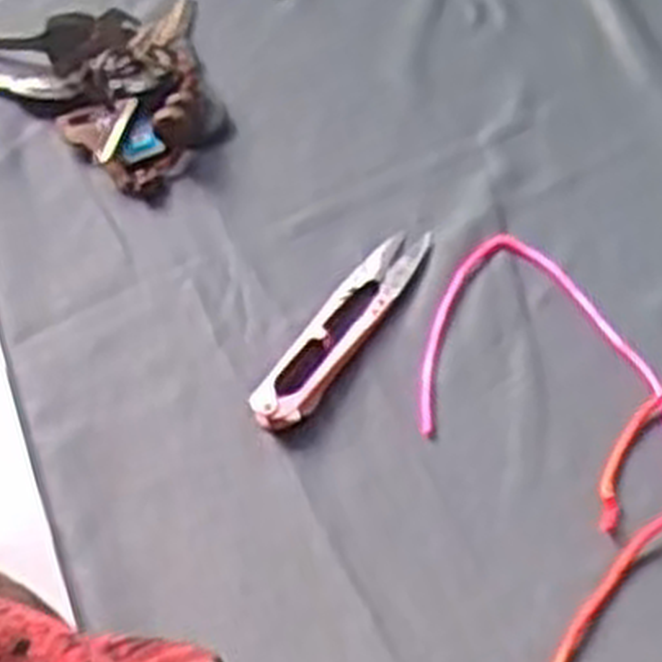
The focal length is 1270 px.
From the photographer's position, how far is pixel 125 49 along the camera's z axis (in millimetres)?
583

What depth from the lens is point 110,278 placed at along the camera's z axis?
0.519 m

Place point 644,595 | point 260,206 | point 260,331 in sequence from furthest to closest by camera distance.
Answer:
point 260,206, point 260,331, point 644,595

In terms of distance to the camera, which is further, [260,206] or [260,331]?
[260,206]

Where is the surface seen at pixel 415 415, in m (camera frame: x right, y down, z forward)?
(0.030, 0.030, 0.452)

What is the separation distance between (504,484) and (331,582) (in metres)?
0.068

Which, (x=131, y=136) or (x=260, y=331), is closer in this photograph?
(x=260, y=331)

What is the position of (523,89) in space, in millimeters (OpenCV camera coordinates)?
(87, -109, 563)

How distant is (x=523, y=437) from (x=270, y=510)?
0.092 m

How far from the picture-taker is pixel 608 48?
57.4 cm

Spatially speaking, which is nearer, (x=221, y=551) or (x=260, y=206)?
(x=221, y=551)

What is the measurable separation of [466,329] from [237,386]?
3.46 inches

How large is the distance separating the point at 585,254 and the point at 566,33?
5.50 inches

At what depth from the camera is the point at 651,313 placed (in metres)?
0.476

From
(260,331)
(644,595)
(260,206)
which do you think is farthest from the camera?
(260,206)

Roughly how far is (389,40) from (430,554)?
0.271 metres

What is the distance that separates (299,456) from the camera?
45.5 centimetres

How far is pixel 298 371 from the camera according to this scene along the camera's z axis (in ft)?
1.536

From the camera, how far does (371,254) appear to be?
0.507 m

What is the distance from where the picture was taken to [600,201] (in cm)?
51.5

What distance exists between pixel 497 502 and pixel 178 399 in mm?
126

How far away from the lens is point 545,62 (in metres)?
0.573

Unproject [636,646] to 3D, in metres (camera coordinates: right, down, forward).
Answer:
(0.095, 0.097, 0.391)
